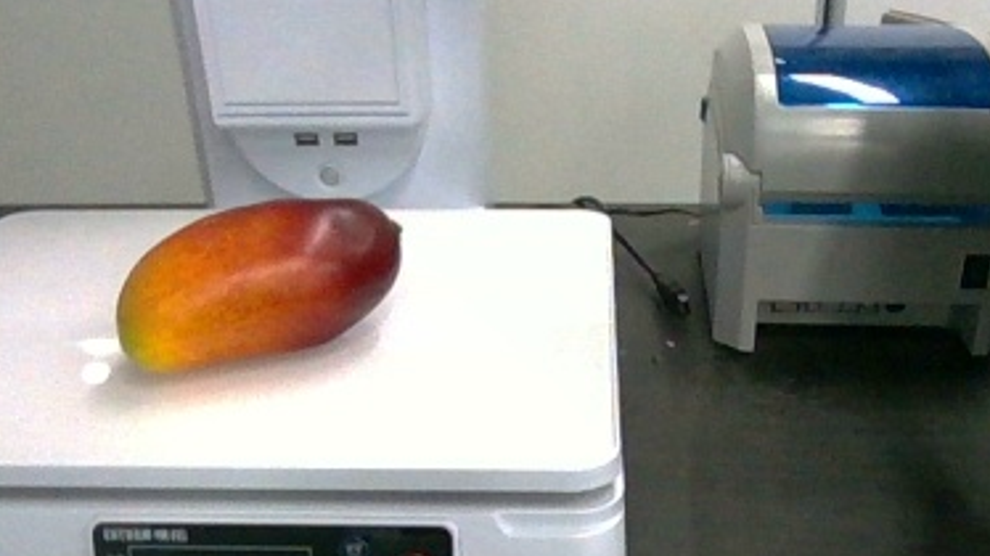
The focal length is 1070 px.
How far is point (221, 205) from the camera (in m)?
0.70
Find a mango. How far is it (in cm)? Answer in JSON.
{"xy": [273, 276], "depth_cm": 41.9}
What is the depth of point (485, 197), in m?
0.72
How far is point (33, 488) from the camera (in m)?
0.38
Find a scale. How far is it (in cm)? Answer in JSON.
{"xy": [297, 507], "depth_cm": 38.0}
